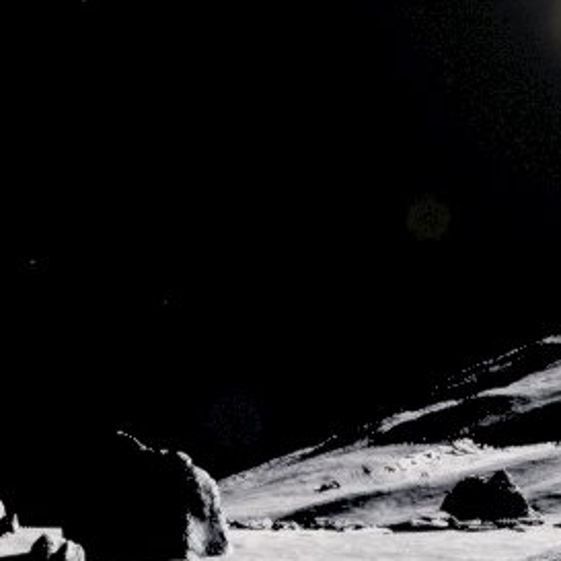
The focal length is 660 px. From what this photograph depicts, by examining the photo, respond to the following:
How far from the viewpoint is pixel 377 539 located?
53.4 feet

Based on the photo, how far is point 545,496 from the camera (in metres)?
59.4

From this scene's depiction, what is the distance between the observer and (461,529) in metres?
18.3

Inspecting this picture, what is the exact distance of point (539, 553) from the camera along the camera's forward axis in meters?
3.80

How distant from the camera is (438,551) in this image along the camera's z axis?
1309 cm

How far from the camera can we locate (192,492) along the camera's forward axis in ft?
45.7

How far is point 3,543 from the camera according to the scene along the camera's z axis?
1616cm
